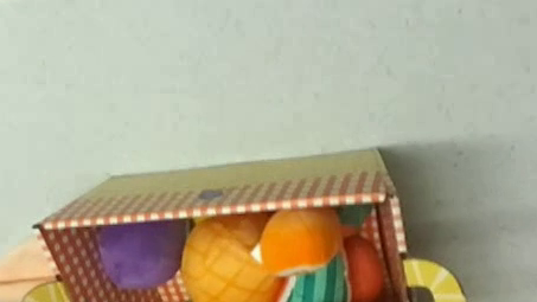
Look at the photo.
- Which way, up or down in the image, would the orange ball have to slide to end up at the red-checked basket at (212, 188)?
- Up.
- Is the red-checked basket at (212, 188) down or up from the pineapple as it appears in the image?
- Up.
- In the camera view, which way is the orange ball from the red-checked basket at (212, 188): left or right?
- Right.
